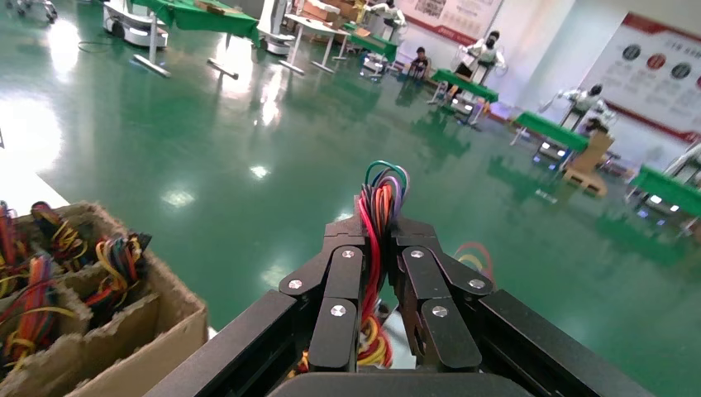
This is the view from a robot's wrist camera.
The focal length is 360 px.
Input: I wonder if the point at x=169, y=169 is further away from the camera than the point at x=630, y=52.
(1) Yes
(2) No
Output: (2) No
Input: what is distance of the point at x=665, y=150 to the camera
(1) 4.87 metres
(2) 0.90 metres
(3) 2.78 metres
(4) 1.59 metres
Output: (1) 4.87 metres
Input: In this picture, how far from the camera is the point at x=174, y=59?
(1) 6.07 metres
(2) 3.48 metres
(3) 2.00 metres
(4) 10.59 metres
Output: (2) 3.48 metres
Input: Seen from the camera, which is farther off, the point at x=97, y=139 or the point at x=233, y=66?
(1) the point at x=233, y=66
(2) the point at x=97, y=139
Output: (1) the point at x=233, y=66
Input: What's the depth to the point at x=321, y=61?
(1) 4.98 metres
(2) 41.73 metres
(3) 10.11 metres
(4) 20.54 metres
Output: (1) 4.98 metres
